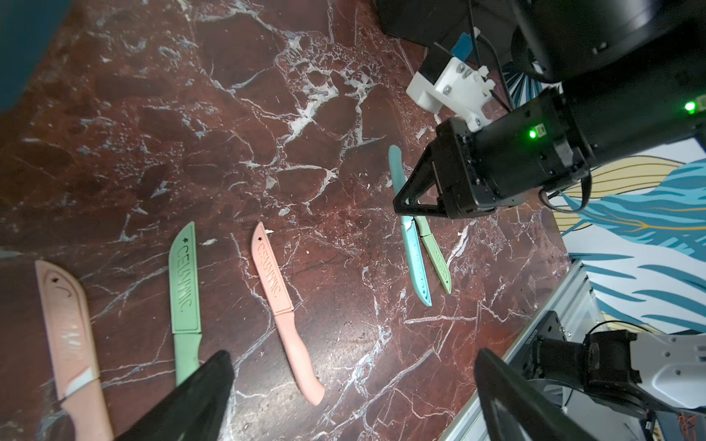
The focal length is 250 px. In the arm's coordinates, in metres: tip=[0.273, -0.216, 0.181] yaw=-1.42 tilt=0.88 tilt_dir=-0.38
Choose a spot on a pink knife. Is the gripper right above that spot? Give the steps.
Pink knife: at (310, 384)
Spot straight below the gripper: (261, 319)
Offset right in the image: about 0.047 m
Offset up in the image: about -0.057 m
Image right, in the arm's axes = (cos(yaw), sin(yaw)) = (cos(-1.42), sin(-1.42)) = (0.150, -0.989)
Image up, in the arm's axes = (-sin(yaw), cos(yaw)) = (0.989, 0.150)
Move = offset right * image right + offset up * image up = 0.047 * (0.150, -0.989) + (-0.057) * (0.989, 0.150) = (-0.049, -0.055) m
Goal = tip + move = (0.273, -0.216) + (-0.049, -0.055) = (0.224, -0.271) m
Length of the move = sqrt((-0.049)^2 + (-0.055)^2) = 0.074 m
Lined up (within 0.02 m)? 0.074 >= 0.02, so no
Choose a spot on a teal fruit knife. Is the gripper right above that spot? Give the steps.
Teal fruit knife: at (182, 253)
Spot straight below the gripper: (261, 319)
Offset right in the image: about -0.069 m
Offset up in the image: about 0.053 m
Image right, in the arm's axes = (cos(yaw), sin(yaw)) = (cos(-1.42), sin(-1.42)) = (0.150, -0.989)
Image up, in the arm's axes = (-sin(yaw), cos(yaw)) = (0.989, 0.150)
Move = offset right * image right + offset up * image up = -0.069 * (0.150, -0.989) + 0.053 * (0.989, 0.150) = (0.042, 0.076) m
Goal = tip + move = (0.273, -0.216) + (0.042, 0.076) = (0.315, -0.140) m
Length of the move = sqrt(0.042^2 + 0.076^2) = 0.087 m
Lined up (within 0.02 m)? 0.087 >= 0.02, so no
